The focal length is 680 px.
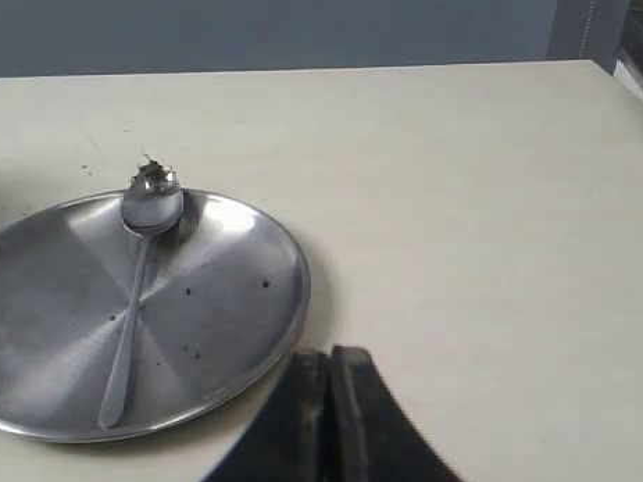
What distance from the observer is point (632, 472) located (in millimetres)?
310

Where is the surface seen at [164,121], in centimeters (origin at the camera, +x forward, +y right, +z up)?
(58.4, -13.4, 10.2)

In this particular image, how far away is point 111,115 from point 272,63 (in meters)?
0.411

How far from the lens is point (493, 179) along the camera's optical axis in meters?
0.512

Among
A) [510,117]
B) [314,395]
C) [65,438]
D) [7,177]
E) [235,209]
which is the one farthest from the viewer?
[510,117]

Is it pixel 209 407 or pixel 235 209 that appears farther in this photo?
pixel 235 209

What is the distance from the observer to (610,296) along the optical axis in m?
0.406

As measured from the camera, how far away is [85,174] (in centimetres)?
51.2

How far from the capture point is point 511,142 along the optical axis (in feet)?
1.842

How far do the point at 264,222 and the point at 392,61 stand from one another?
2.081ft

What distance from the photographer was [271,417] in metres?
0.092

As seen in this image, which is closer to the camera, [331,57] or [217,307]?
[217,307]

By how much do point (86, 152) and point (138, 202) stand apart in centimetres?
14.0

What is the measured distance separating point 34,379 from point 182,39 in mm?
663

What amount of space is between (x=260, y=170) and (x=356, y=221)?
0.098m

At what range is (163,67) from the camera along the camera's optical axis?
0.933 metres

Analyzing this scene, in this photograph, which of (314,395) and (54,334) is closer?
(314,395)

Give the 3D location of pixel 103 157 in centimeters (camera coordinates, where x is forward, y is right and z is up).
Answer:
(53.3, -16.9, 6.5)

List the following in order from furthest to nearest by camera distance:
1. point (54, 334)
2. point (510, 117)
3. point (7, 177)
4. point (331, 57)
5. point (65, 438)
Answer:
point (331, 57) > point (510, 117) > point (7, 177) > point (54, 334) > point (65, 438)

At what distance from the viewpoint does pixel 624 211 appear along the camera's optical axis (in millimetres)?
479

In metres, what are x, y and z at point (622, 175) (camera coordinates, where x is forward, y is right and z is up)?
(0.518, 0.229, 0.050)

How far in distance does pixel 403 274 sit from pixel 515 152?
0.617ft

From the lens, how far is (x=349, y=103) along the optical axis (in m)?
0.616
